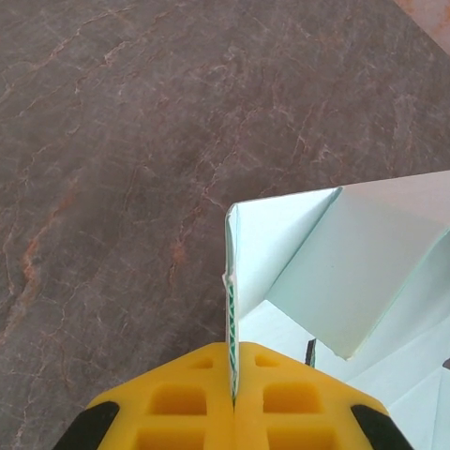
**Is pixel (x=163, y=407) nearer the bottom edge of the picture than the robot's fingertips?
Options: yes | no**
yes

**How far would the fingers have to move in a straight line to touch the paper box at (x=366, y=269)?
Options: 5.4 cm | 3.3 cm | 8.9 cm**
5.4 cm

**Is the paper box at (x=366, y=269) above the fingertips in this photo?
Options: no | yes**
yes

